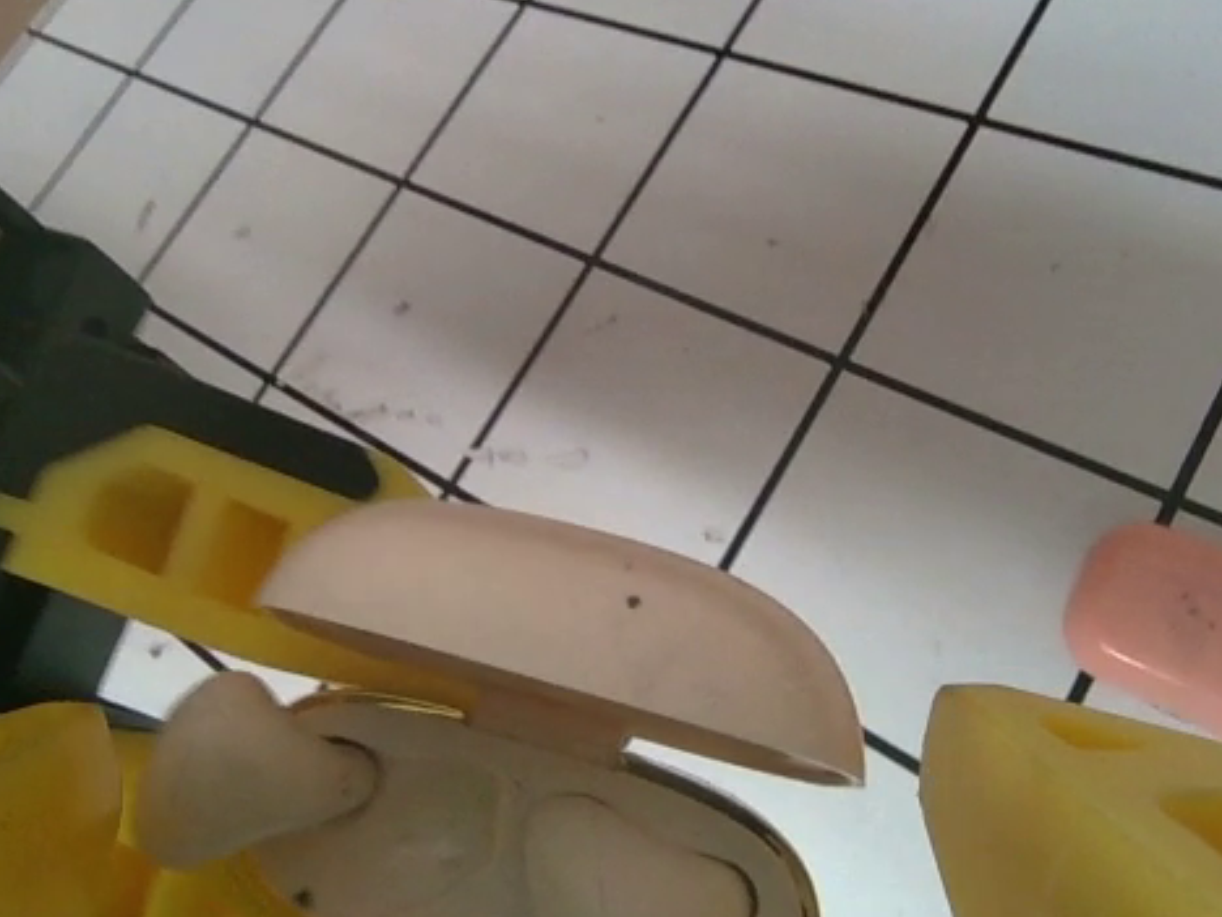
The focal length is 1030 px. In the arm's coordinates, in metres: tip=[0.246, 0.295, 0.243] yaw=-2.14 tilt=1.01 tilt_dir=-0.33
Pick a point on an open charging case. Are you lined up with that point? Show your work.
Open charging case: pixel (557, 633)
Spot straight below the gripper: (529, 756)
Error right in the picture ≈ 0.008 m
Error up in the picture ≈ 0.008 m
Picture right, in the arm's axes = (cos(yaw), sin(yaw)) = (cos(-2.14), sin(-2.14)) = (-0.539, -0.842)
Picture up, in the arm's axes = (-sin(yaw), cos(yaw)) = (0.842, -0.539)
Move = error right × picture right + error up × picture up = 0.008 × (-0.539, -0.842) + 0.008 × (0.842, -0.539) = (0.002, -0.011) m
New position = tip + move = (0.246, 0.295) + (0.002, -0.011) = (0.248, 0.284) m
Distance to move = √(0.002² + (-0.011)²) = 0.011 m
Lined up (within 0.02 m)? 0.011 < 0.02, so yes
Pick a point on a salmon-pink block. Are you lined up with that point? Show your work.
Salmon-pink block: pixel (1197, 633)
Spot straight below the gripper: (529, 756)
Error right in the picture ≈ 0.102 m
Error up in the picture ≈ 0.048 m
Picture right, in the arm's axes = (cos(yaw), sin(yaw)) = (cos(-2.14), sin(-2.14)) = (-0.539, -0.842)
Picture up, in the arm's axes = (-sin(yaw), cos(yaw)) = (0.842, -0.539)
Move = error right × picture right + error up × picture up = 0.102 × (-0.539, -0.842) + 0.048 × (0.842, -0.539) = (-0.015, -0.112) m
New position = tip + move = (0.246, 0.295) + (-0.015, -0.112) = (0.231, 0.183) m
Distance to move = √((-0.015)² + (-0.112)²) = 0.113 m
Lined up (within 0.02 m)? 0.113 ≥ 0.02, so no
